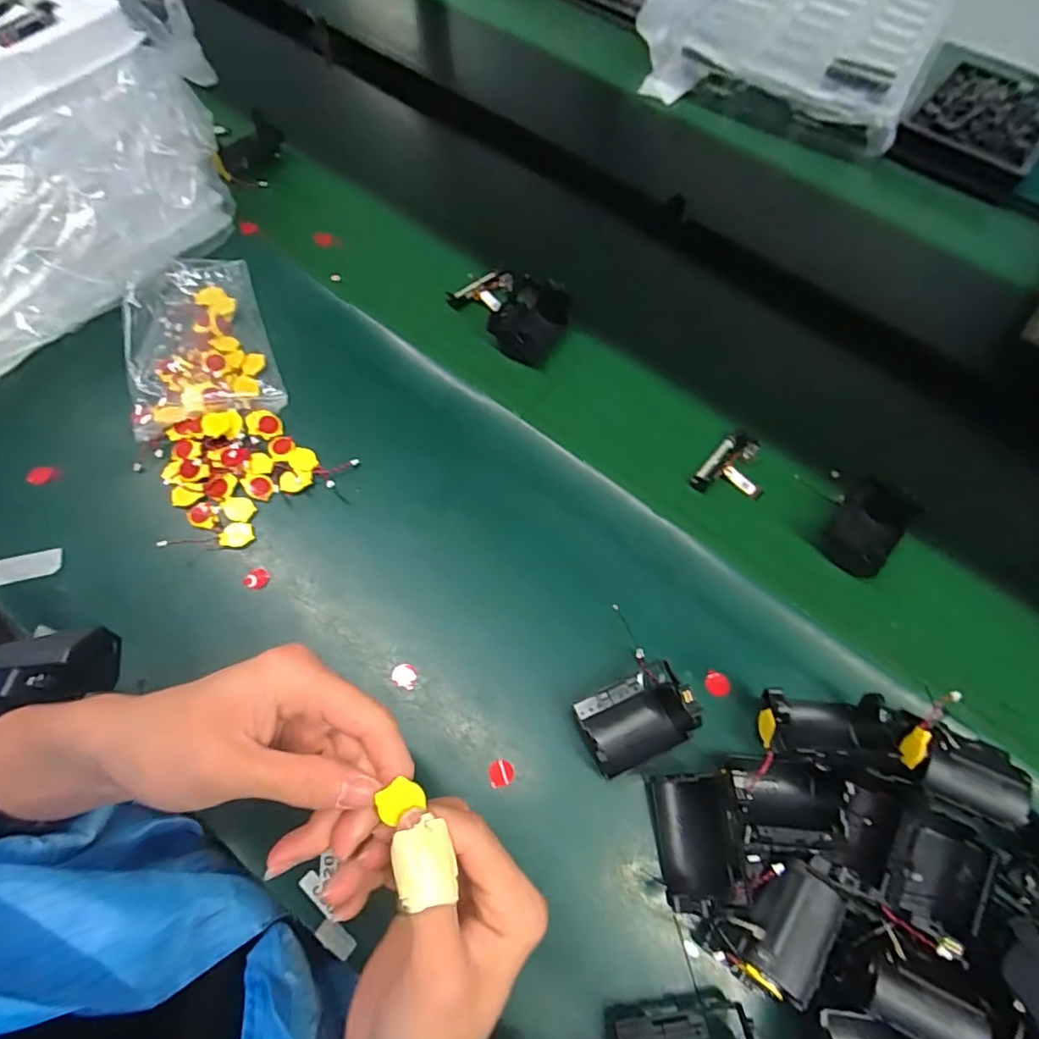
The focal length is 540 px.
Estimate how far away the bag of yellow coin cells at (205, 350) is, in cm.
46.3
